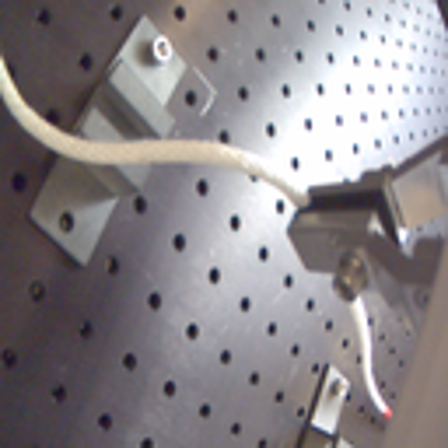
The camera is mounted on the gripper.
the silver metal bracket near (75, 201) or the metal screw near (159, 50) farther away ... The metal screw
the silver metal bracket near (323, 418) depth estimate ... 23.4cm
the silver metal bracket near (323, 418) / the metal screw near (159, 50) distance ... 20.1cm
